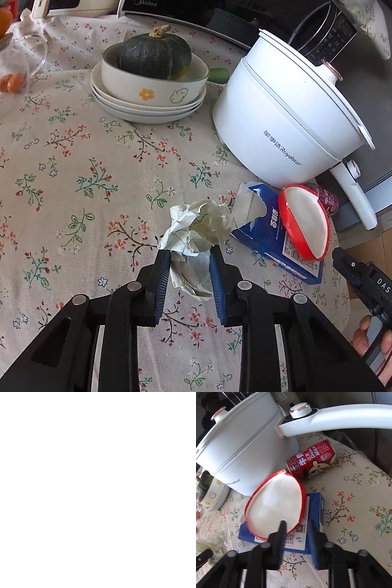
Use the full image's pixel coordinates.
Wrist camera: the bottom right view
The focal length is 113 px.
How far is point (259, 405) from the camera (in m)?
0.12
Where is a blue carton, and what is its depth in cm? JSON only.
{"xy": [312, 512], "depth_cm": 14.6}
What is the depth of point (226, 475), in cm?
17.0
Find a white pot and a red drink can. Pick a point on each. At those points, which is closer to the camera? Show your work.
White pot: pixel (244, 451), depth ~ 14.9 cm
Red drink can: pixel (312, 460), depth ~ 17.2 cm
Compare the depths: 14.9 < 17.2
Answer: white pot
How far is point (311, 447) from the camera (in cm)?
17.7
